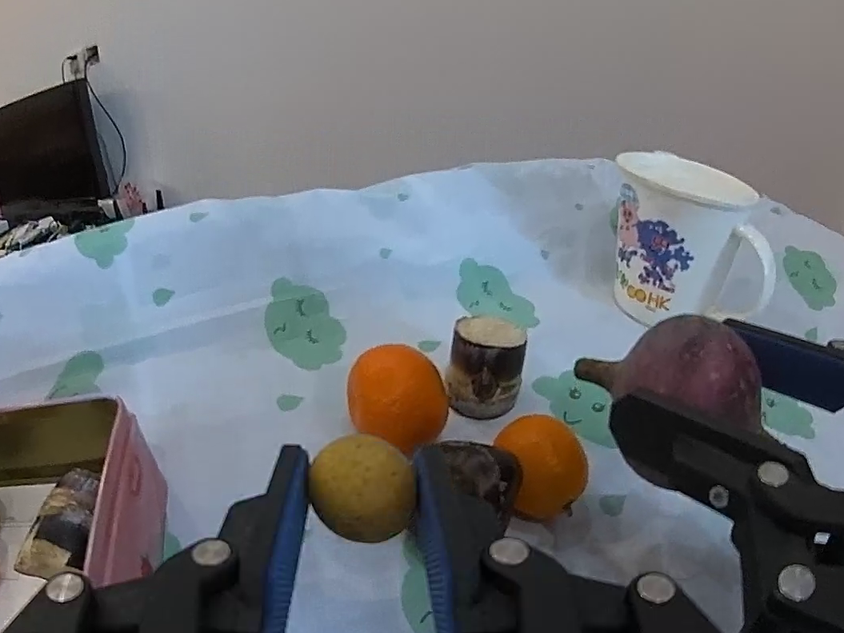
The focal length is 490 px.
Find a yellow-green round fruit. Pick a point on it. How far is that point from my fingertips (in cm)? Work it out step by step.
Where the fingertips would meet: pixel (361, 463), depth ≈ 13.1 cm
Yellow-green round fruit: pixel (359, 476), depth ≈ 10.6 cm
Ahead = object depth - fingertip depth = 10.6 - 13.1 = -2.5 cm
Right of the fingertips ≈ 0.0 cm
Down from the fingertips ≈ -0.4 cm
Distance = √(ahead² + right² + down²) = √((-2.5)² + 0.0² + (-0.4)²) = 2.5 cm
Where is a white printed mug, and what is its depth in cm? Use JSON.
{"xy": [679, 230], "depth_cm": 22.9}
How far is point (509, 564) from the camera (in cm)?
7.4
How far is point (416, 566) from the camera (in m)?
0.161
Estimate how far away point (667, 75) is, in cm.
88.1
